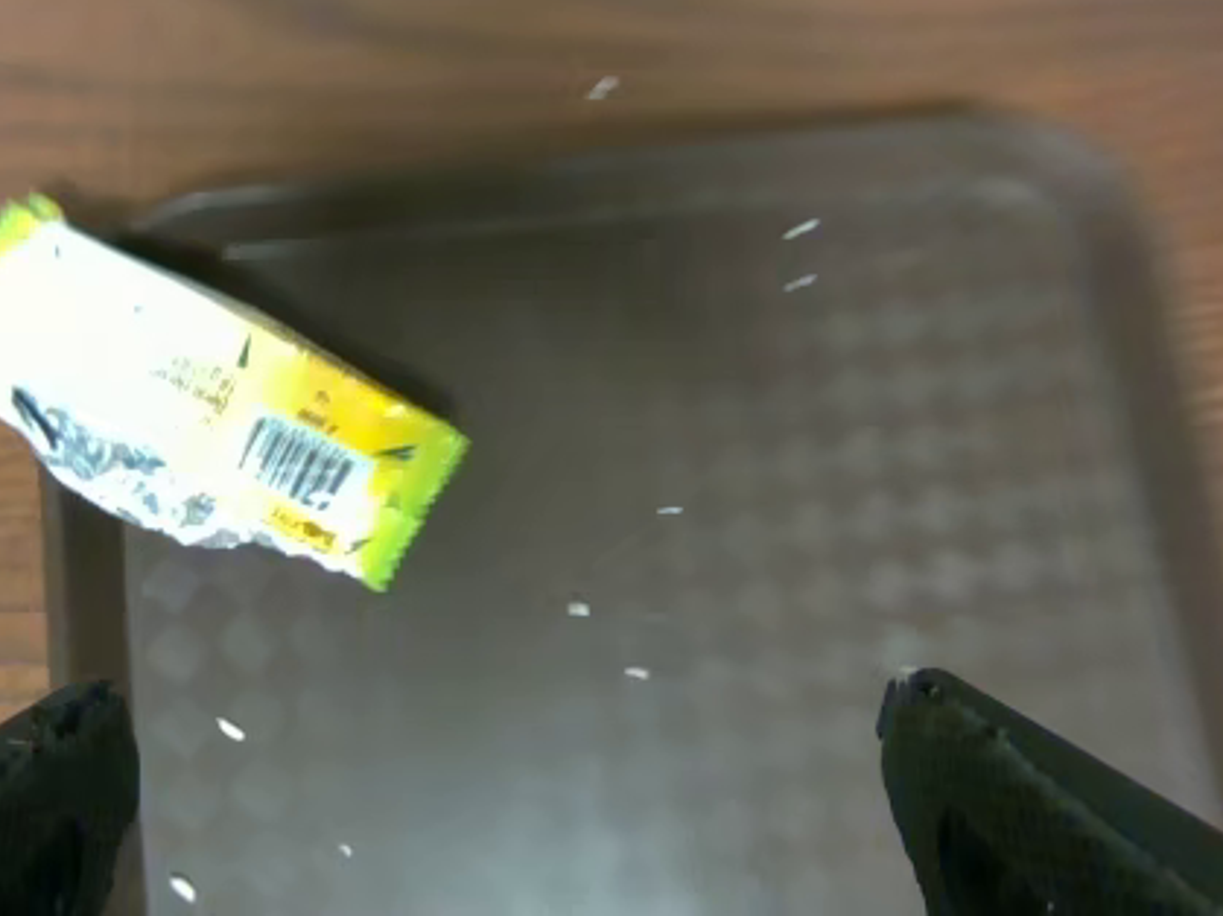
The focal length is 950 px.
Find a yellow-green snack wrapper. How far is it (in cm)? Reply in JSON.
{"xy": [194, 418], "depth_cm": 22.3}
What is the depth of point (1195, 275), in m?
0.278
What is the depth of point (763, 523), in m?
0.254
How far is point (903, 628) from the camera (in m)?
0.251
